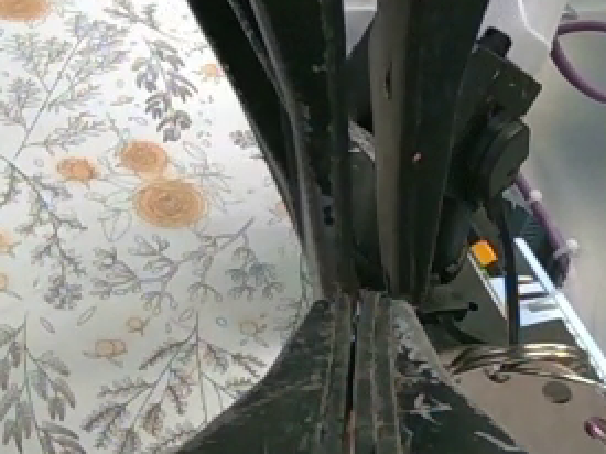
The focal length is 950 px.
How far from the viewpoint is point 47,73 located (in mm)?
599

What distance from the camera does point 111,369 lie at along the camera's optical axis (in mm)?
444

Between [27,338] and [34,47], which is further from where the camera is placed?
[34,47]

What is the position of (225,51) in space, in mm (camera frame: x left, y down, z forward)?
(14, -34, 183)

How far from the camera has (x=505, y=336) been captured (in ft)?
1.59

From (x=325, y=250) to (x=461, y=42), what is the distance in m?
0.04

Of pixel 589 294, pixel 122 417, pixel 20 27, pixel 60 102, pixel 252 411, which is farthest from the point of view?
pixel 20 27

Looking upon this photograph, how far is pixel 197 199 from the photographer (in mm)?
538

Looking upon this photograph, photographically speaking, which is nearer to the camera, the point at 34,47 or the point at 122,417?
the point at 122,417

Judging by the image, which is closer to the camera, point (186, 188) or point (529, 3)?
point (529, 3)

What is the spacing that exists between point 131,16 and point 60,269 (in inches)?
9.69

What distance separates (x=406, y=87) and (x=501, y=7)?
0.27 metres

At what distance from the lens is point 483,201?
0.43 m

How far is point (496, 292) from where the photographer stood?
515mm

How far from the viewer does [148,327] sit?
0.46 m

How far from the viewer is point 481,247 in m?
0.55

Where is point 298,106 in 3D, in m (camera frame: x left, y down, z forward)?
(0.000, -0.019, 0.146)

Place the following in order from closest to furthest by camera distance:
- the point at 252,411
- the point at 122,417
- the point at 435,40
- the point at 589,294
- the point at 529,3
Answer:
the point at 252,411, the point at 435,40, the point at 529,3, the point at 122,417, the point at 589,294

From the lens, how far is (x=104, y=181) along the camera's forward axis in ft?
1.76

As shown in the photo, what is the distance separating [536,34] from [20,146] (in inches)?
11.76

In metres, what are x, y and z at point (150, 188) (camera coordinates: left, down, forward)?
(0.084, -0.022, 0.537)

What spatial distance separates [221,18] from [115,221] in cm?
34.6

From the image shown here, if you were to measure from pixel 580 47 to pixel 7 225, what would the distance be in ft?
1.53
